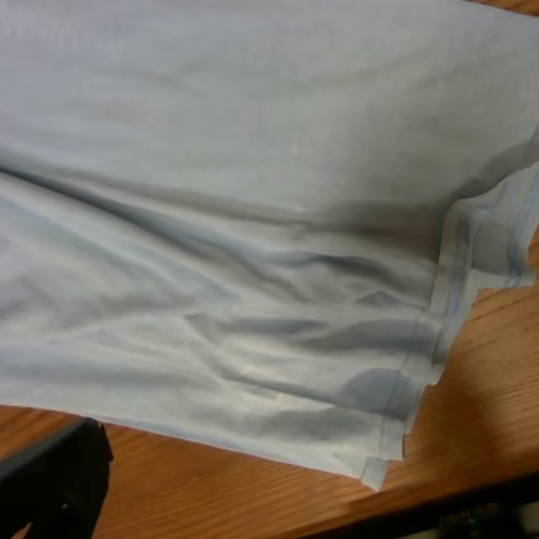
teleop check: sideways distance from claw to the stitched hem at column 452, row 298 in mm? Use a full sentence. Relative to the jaws, the side-to-side position of the stitched hem at column 452, row 298 is 74mm to the right.
fingertips to the stitched hem at column 452, row 298, forward component along the tool axis only in mm? Use a full sentence. The forward offset of the stitched hem at column 452, row 298 from the gripper's fingertips along the tool axis is 202mm.
